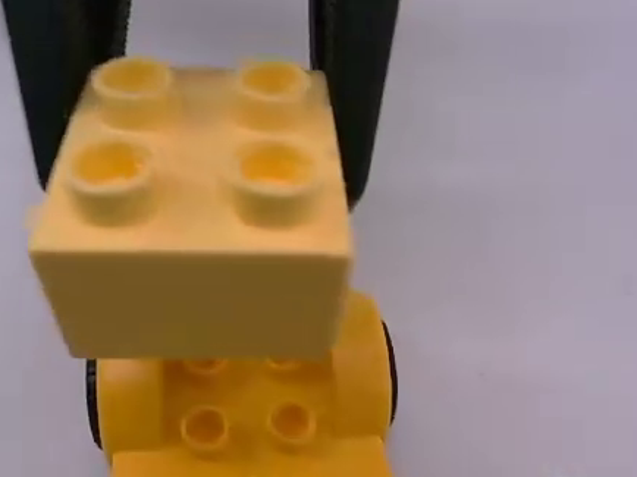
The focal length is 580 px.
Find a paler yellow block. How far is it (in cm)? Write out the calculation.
Position in the image: (193, 234)
Endpoints: (41, 207), (345, 207)
Size in pixels = 345 − 41 = 304 px
Physical size ≈ 3.2 cm
Distance = focal length × physical size ÷ size in pixels = 580 × 3.2 ÷ 304 = 6.1 cm
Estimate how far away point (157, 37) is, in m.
0.25
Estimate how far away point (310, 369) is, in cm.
11.2
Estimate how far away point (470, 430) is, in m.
0.14
